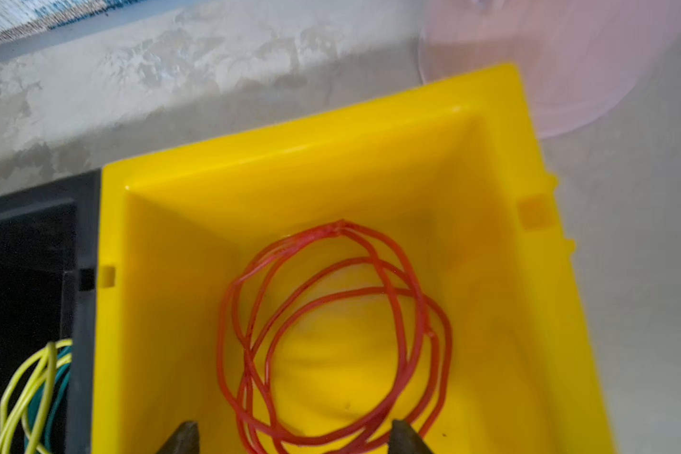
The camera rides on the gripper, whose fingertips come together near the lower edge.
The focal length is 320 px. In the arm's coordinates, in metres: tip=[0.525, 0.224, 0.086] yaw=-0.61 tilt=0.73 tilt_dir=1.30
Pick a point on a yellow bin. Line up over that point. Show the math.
Yellow bin: at (421, 164)
Where the gripper would land: (327, 405)
Error right in the picture ≈ 0.044 m
Error up in the picture ≈ 0.081 m
Picture right, in the arm's axes = (cos(yaw), sin(yaw)) = (cos(-0.61), sin(-0.61)) = (0.820, -0.573)
Picture up, in the arm's axes = (-sin(yaw), cos(yaw)) = (0.573, 0.820)
Move = error right × picture right + error up × picture up = 0.044 × (0.820, -0.573) + 0.081 × (0.573, 0.820) = (0.082, 0.041) m
New position = tip + move = (0.525, 0.224) + (0.082, 0.041) = (0.607, 0.265) m
Length of the move = √(0.082² + 0.041²) = 0.092 m
Lined up before moving (within 0.02 m)? 0.092 ≥ 0.02, so no
